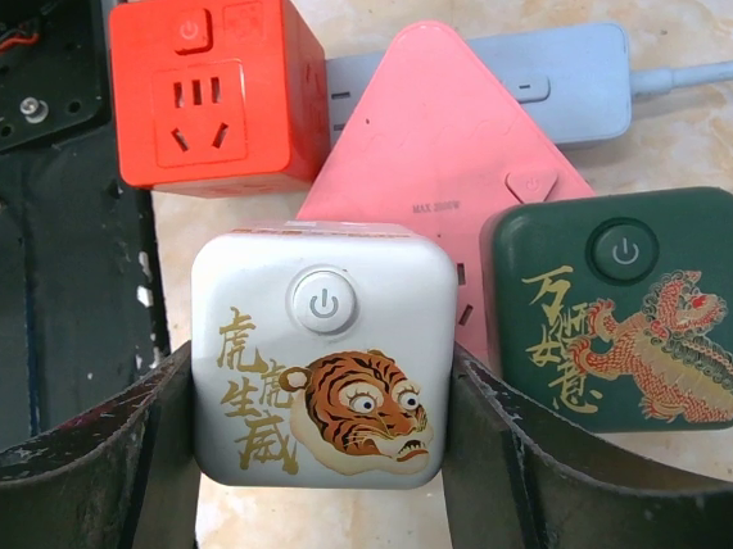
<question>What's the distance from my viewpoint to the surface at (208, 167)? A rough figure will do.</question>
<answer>The depth is 17 centimetres.</answer>
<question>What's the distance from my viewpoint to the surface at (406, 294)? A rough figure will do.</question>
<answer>The depth is 12 centimetres.</answer>
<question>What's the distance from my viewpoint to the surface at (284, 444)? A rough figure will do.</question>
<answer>The depth is 12 centimetres.</answer>
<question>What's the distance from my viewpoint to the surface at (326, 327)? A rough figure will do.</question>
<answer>The depth is 11 centimetres.</answer>
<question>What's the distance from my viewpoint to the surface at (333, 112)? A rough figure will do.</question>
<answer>The depth is 22 centimetres.</answer>
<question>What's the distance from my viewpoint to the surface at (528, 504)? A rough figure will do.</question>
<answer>The depth is 8 centimetres.</answer>
